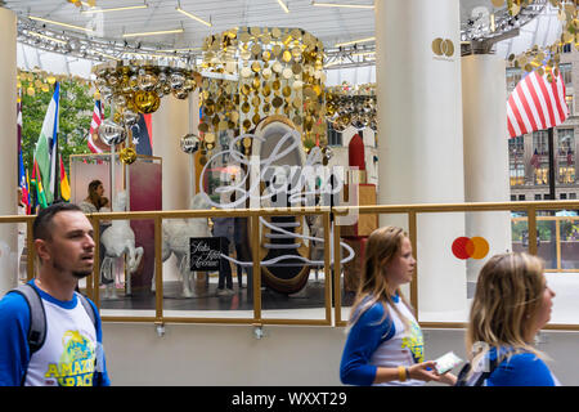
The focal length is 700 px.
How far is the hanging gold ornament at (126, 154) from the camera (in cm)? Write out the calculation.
Edge pixels: (119, 155), (137, 155)
Physical span ~ 24.3 cm
Apparent span = 137 - 119 = 18 px
Distance = focal length * physical span / apparent span = 700 * 24.3 / 18 = 945.0 cm
